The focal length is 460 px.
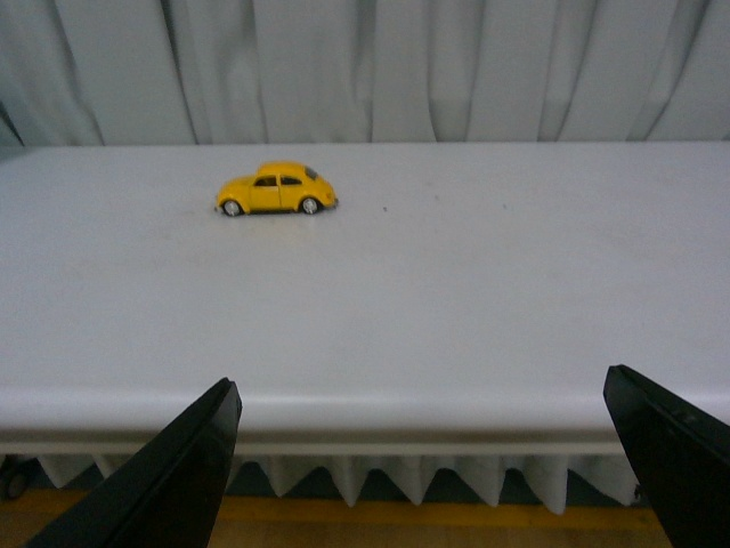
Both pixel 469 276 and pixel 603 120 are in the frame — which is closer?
pixel 469 276

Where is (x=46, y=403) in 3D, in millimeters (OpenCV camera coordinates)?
(-194, 75, 273)

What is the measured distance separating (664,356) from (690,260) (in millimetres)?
157

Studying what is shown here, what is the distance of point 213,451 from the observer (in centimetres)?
8.7

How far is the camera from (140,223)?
48.4 cm

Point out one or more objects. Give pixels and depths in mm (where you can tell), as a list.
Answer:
- table (456, 297): 359 mm
- yellow car (277, 187): 472 mm
- pleated cloth skirt (343, 467)

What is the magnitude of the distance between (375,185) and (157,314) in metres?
0.310

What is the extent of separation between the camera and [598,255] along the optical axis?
0.412 metres

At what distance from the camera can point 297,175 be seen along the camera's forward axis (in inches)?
18.46

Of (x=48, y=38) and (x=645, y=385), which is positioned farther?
(x=48, y=38)

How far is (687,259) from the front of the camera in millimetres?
404

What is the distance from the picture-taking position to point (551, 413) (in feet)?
0.868

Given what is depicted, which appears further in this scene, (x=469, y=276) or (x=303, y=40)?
(x=303, y=40)

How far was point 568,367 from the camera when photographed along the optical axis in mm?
290

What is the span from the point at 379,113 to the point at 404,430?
1.562 ft

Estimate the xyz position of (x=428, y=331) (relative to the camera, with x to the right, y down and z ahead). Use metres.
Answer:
(0.045, 0.037, 0.323)

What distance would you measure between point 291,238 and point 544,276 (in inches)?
9.33

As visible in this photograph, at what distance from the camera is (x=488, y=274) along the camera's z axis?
1.269 ft
